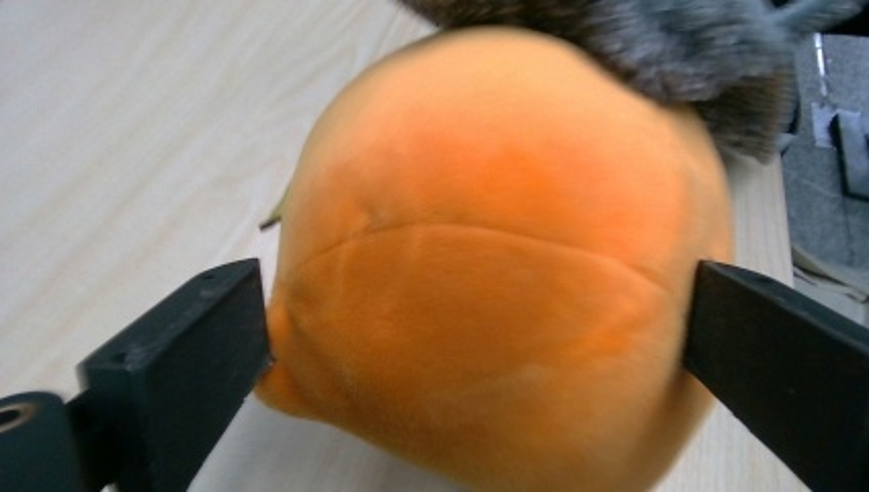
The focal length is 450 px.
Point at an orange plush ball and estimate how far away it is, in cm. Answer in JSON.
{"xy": [492, 277], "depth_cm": 8.0}
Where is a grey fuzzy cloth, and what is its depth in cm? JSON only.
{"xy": [656, 48], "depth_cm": 10.2}
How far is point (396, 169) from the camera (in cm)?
8.5
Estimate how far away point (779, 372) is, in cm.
6.9
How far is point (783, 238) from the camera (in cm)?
19.1
